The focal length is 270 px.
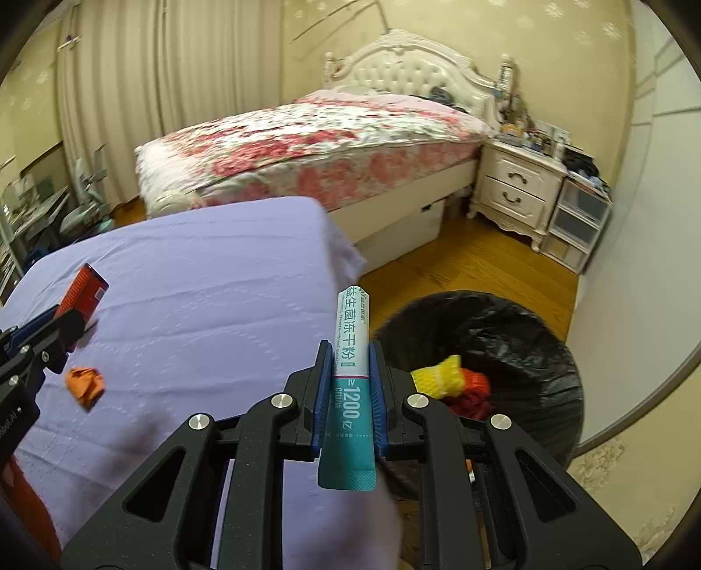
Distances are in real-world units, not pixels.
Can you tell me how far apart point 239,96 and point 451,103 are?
85.17 inches

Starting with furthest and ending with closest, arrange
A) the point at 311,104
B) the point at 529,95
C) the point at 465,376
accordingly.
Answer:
the point at 311,104 > the point at 529,95 > the point at 465,376

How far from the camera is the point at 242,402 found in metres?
0.16

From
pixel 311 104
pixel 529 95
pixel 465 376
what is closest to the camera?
pixel 465 376

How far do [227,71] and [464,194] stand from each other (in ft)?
8.57

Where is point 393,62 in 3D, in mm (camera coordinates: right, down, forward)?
(350, -1848, 1688)

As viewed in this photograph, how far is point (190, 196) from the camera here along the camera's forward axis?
47.8 centimetres

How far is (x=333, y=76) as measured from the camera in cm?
219.8

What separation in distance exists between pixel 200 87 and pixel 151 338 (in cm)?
292.2

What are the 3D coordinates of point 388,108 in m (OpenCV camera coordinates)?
(0.231, -1.075, 1.412)

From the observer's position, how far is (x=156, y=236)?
32.0cm

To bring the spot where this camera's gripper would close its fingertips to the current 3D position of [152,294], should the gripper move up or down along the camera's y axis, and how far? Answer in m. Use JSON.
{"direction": "up", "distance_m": 0.024}

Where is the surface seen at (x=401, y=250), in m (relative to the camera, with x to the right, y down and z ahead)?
(0.244, -0.160, 1.300)

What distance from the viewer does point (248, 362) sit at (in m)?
0.18

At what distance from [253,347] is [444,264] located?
4.056 feet

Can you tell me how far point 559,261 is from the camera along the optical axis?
1.31 metres

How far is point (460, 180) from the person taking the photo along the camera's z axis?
4.491ft

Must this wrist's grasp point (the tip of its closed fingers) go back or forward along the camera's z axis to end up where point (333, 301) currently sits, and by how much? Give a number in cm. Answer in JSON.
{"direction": "forward", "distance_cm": 10.2}

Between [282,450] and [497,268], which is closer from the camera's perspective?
[282,450]

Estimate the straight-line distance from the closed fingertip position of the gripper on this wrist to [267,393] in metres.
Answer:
0.07

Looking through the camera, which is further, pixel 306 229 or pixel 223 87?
pixel 223 87

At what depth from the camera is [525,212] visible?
52.08 inches

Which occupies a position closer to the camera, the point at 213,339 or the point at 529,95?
the point at 213,339

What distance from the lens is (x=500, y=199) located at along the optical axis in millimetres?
1405

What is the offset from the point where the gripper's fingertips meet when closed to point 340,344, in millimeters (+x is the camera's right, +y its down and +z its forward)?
(-6, -10, -13)

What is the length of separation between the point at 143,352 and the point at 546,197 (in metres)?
1.73

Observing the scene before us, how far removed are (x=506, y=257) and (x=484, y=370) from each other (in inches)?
49.57
